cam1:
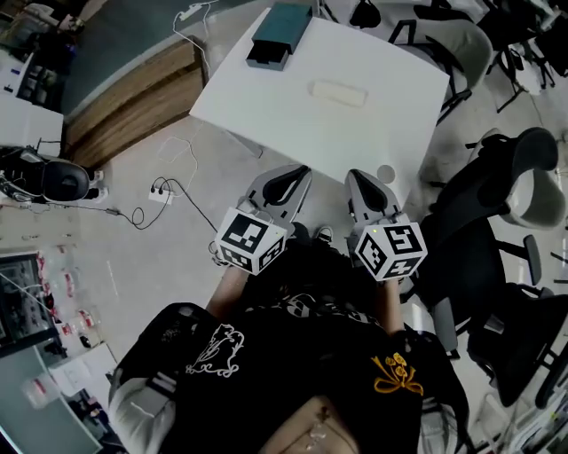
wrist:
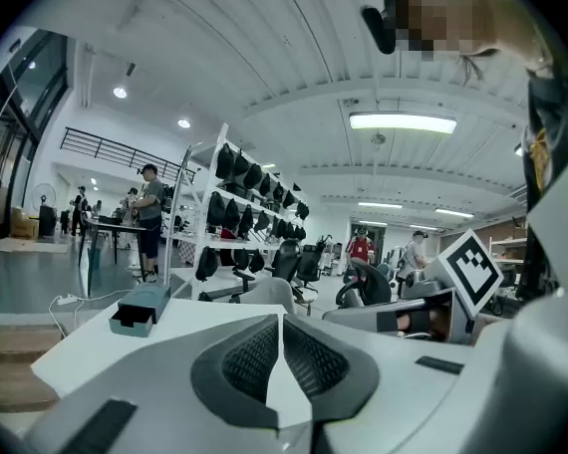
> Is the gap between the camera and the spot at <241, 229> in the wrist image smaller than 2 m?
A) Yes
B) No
A
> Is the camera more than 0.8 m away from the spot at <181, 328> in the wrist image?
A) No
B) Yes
A
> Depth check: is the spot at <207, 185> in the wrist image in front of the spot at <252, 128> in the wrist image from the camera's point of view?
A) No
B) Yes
B
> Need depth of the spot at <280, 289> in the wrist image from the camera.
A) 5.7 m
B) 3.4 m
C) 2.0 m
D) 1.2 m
D
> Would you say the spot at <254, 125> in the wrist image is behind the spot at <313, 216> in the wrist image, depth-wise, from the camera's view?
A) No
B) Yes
A
